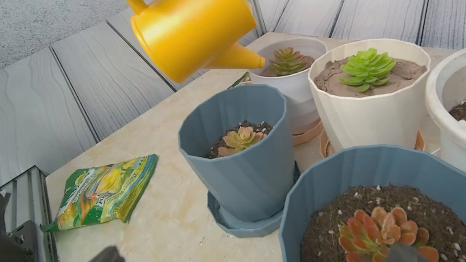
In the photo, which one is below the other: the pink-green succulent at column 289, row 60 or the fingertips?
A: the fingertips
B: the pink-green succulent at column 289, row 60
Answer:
A
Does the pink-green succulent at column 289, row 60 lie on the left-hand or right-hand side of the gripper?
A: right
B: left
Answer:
A
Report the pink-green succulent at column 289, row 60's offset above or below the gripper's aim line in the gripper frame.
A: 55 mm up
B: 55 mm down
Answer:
B
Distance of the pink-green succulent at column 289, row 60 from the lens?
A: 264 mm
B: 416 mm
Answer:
B
